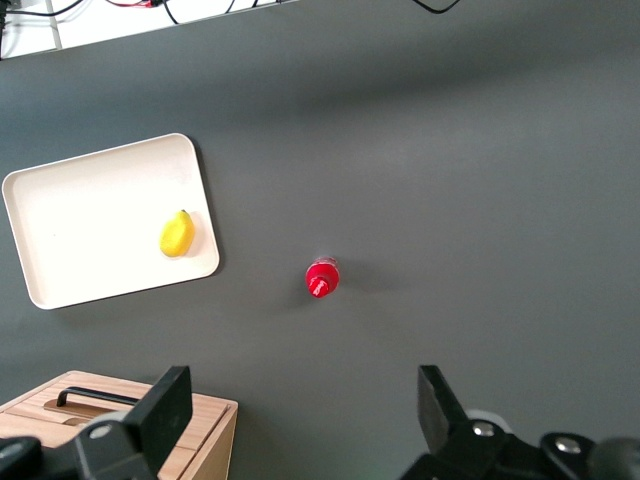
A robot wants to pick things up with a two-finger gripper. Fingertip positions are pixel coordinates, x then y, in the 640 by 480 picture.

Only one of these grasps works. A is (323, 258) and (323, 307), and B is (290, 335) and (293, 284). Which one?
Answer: A

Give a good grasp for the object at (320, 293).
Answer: [[318, 258], [327, 305]]

